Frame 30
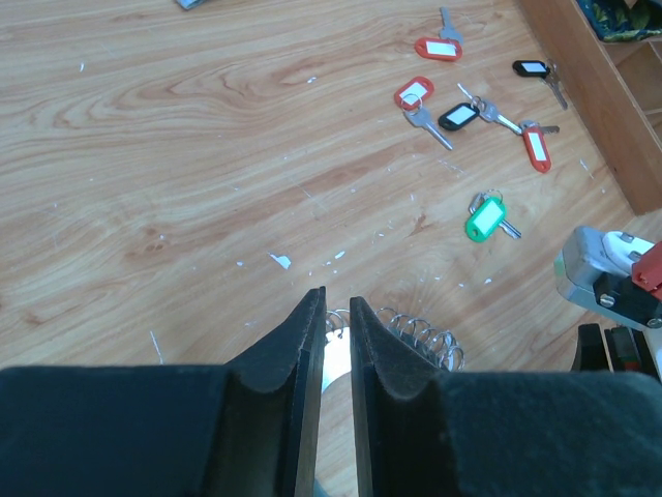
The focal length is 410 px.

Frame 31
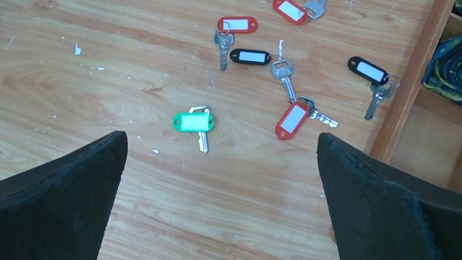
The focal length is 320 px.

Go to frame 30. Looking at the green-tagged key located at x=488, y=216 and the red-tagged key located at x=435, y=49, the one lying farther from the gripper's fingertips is the red-tagged key.
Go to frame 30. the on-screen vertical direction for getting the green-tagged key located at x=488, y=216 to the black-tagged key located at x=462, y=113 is up
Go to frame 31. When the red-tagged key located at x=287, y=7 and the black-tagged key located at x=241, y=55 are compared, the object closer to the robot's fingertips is the black-tagged key.
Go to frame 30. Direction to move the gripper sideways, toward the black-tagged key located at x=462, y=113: right.
